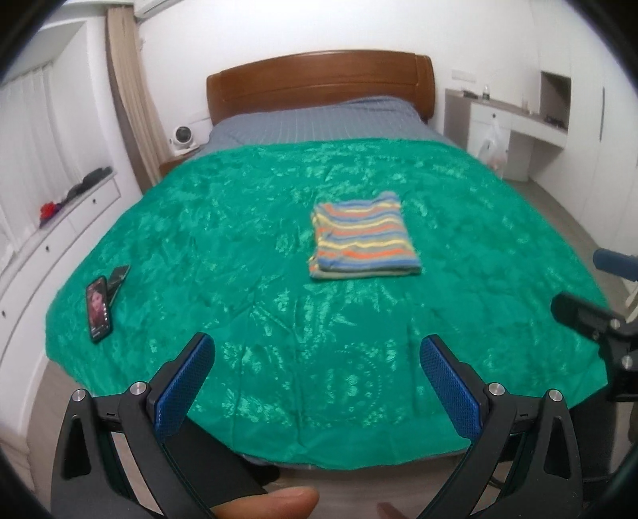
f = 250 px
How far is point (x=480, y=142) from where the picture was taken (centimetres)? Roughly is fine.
Its depth is about 126 centimetres.
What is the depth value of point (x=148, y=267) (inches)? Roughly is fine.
The camera is 19 inches from point (x=148, y=267).
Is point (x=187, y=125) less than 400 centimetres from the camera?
Yes
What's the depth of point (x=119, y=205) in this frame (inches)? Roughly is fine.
63 inches from the camera.
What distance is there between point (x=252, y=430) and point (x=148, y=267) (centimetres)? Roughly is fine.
44 centimetres
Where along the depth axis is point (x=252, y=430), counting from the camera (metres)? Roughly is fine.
Its depth is about 0.24 metres.
